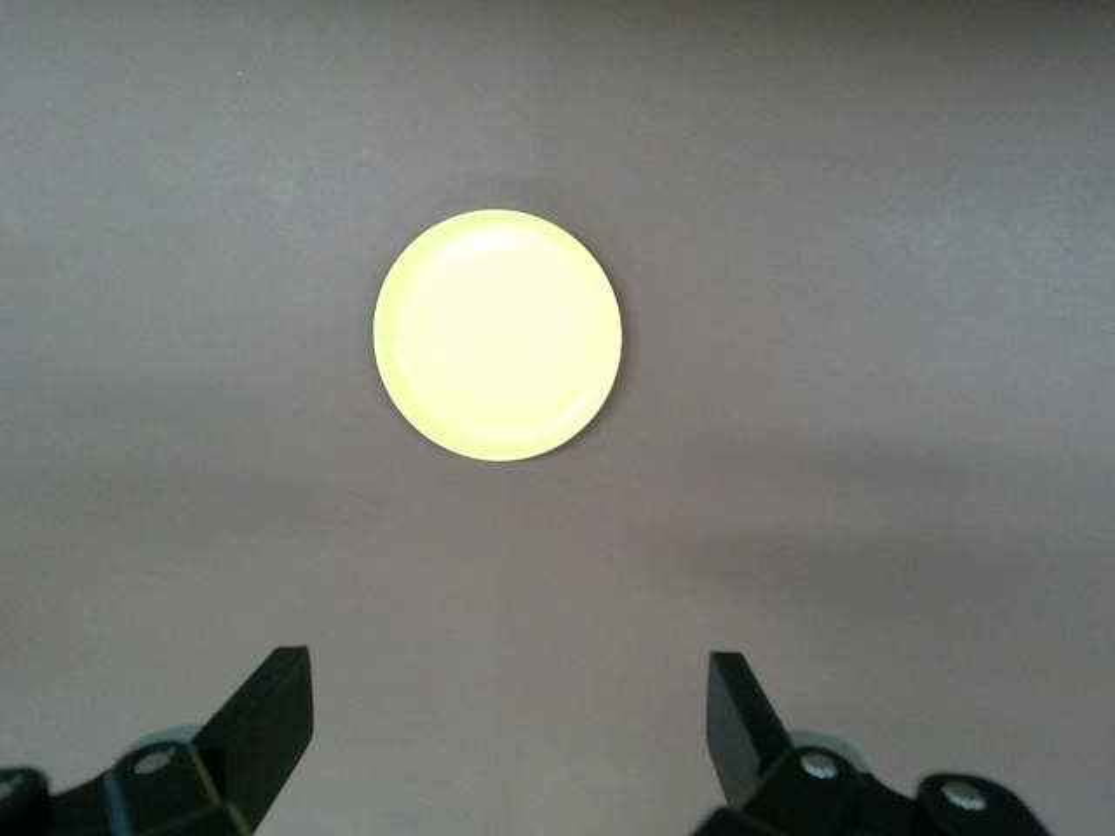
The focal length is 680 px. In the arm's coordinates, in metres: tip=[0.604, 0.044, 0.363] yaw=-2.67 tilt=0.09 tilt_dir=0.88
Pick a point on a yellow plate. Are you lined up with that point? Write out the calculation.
Yellow plate: at (497, 330)
Spot straight below the gripper: (579, 430)
Offset right in the picture ≈ -0.062 m
Offset up in the picture ≈ 0.076 m
Picture right, in the arm's axes = (cos(yaw), sin(yaw)) = (cos(-2.67), sin(-2.67)) = (-0.891, -0.454)
Picture up, in the arm's axes = (-sin(yaw), cos(yaw)) = (0.454, -0.891)
Move = offset right × picture right + offset up × picture up = -0.062 × (-0.891, -0.454) + 0.076 × (0.454, -0.891) = (0.090, -0.040) m
New position = tip + move = (0.604, 0.044) + (0.090, -0.040) = (0.694, 0.004) m
Length of the move = √(0.090² + (-0.040)²) = 0.098 m
Lined up (within 0.02 m)? 0.098 ≥ 0.02, so no
